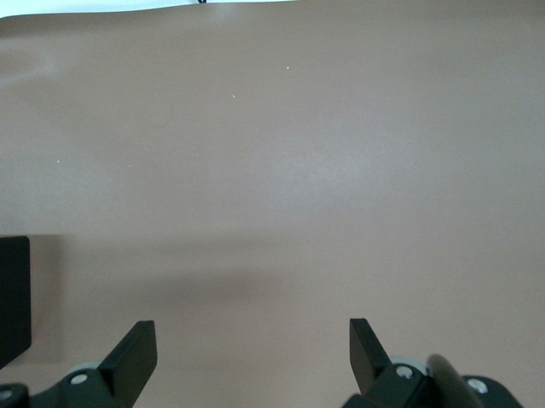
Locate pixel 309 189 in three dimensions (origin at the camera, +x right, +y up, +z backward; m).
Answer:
(0.065, 0.029, -0.621)

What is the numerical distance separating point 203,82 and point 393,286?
0.527 m

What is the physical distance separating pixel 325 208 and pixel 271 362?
31.3 cm

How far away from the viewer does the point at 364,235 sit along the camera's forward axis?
0.620m

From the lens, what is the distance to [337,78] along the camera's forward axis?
0.615 meters

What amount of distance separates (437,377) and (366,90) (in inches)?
22.50

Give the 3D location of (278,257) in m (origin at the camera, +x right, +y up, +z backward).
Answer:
(0.006, -0.098, -0.624)

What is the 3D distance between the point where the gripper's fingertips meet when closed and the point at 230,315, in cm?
49.5

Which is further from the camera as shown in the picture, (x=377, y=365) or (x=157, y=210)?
(x=157, y=210)

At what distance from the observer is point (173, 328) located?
2.074ft

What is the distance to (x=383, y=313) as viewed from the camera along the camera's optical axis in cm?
62.1

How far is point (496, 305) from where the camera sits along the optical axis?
615 millimetres

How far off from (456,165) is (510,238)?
17.2 cm

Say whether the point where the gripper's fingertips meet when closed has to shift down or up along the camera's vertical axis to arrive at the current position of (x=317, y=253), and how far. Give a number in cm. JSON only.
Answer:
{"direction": "down", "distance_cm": 3.2}

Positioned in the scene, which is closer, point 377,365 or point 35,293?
point 377,365

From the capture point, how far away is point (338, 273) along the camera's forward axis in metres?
0.622

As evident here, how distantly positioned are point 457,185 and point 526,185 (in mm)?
128

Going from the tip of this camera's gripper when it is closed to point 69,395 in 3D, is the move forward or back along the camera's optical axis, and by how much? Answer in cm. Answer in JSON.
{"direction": "back", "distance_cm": 6.7}

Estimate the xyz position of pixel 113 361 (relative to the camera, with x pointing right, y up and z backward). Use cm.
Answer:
(-5.6, -5.5, -11.4)

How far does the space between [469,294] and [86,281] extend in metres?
0.734

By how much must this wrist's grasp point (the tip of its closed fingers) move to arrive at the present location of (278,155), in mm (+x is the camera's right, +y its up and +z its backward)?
(19, 154, -457)

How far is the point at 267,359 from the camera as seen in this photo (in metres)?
0.628

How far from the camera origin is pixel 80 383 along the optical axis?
0.336ft

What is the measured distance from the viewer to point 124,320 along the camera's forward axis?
635 millimetres
